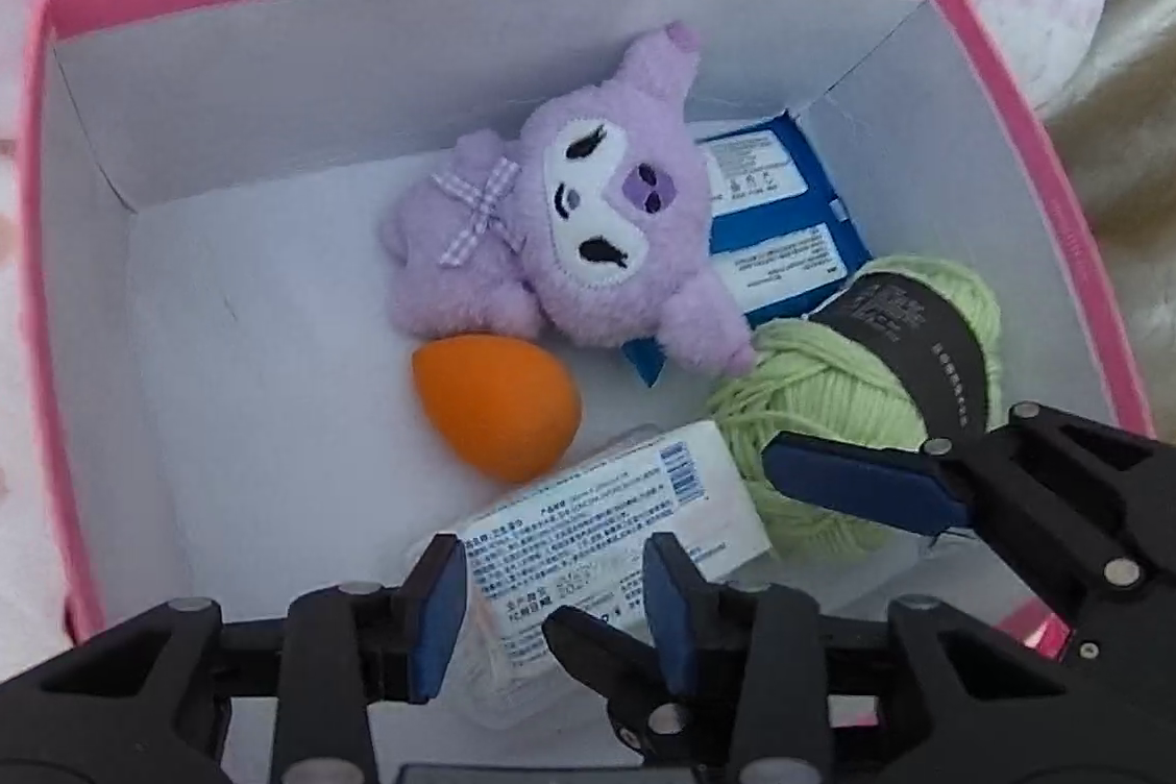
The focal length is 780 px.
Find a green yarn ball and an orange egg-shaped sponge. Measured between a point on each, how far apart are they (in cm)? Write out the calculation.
Green yarn ball: at (852, 395), depth: about 20.1 cm
Orange egg-shaped sponge: at (499, 406), depth: about 21.1 cm
Difference in the image plane: about 9.6 cm
Depth difference = 21.1 - 20.1 = 1.0 cm
Total distance = sqrt(difference in the image plane^2 + depth difference^2) = sqrt(9.6^2 + 1.0^2) = 9.7 cm
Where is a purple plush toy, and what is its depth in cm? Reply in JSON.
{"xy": [590, 209], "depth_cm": 20.3}
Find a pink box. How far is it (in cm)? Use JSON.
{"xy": [51, 168], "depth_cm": 12.9}
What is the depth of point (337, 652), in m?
0.084
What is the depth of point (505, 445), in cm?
21.3
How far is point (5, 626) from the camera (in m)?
0.177
